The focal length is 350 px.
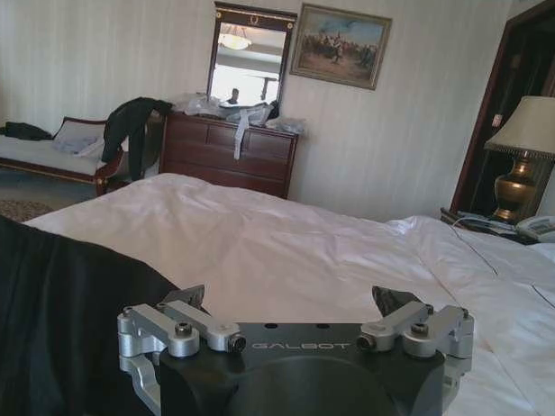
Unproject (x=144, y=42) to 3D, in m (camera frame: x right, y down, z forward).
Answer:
(-1.286, -1.601, 3.383)

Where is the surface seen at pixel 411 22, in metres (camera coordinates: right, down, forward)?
(1.192, -1.661, 3.157)

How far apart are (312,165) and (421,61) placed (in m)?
1.355

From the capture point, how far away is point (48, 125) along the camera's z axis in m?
3.621

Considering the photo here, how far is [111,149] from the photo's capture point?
9.243ft

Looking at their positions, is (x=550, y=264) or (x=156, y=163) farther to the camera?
(x=156, y=163)

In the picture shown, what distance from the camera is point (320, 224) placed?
1343mm

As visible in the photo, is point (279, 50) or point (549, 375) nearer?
point (549, 375)

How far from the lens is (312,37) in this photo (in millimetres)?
3237

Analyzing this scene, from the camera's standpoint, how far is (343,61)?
326.5 centimetres

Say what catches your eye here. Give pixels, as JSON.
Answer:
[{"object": "clothes", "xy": [50, 307]}]

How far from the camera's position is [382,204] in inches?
138.83

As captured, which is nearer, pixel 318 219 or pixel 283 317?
pixel 283 317

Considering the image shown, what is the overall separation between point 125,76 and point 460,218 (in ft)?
10.601

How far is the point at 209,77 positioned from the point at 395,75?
172.9cm

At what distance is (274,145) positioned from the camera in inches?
118.28

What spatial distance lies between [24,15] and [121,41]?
3.274 ft

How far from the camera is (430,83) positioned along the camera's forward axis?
3.250 m
